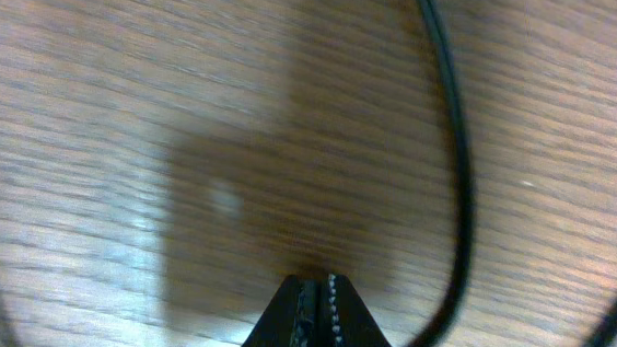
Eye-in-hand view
**Question:** Tell me the distance from the viewpoint to the spot at (571, 79). Measure in meters.
**Answer:** 0.094m.

**Question:** What's the depth of the spot at (42, 193) in this frame? Measure in meters.
**Answer:** 0.089m.

**Question:** Is the spot at (376, 97) less than 0.06m away from where the picture was taken?
**Answer:** No.

